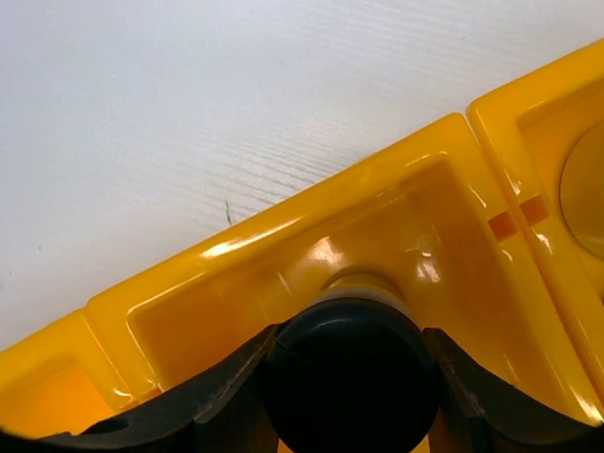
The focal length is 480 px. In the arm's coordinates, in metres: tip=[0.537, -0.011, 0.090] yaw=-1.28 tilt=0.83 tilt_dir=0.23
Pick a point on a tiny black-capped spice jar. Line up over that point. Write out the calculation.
Tiny black-capped spice jar: pixel (348, 396)
Spot straight below the gripper: (356, 335)
Error right in the image ~ -0.003 m
Error up in the image ~ -0.005 m
Image right, in the arm's axes = (cos(yaw), sin(yaw)) = (cos(-1.28), sin(-1.28)) = (0.287, -0.958)
Image up, in the arm's axes = (-sin(yaw), cos(yaw)) = (0.958, 0.287)
Move = error right * image right + error up * image up = -0.003 * (0.287, -0.958) + (-0.005) * (0.958, 0.287) = (-0.006, 0.001) m
Goal = tip + move = (0.537, -0.011) + (-0.006, 0.001) = (0.531, -0.010) m
Distance to move = sqrt((-0.006)**2 + 0.001**2) = 0.006 m
Lined up before moving (within 0.02 m)? 0.006 < 0.02, so yes
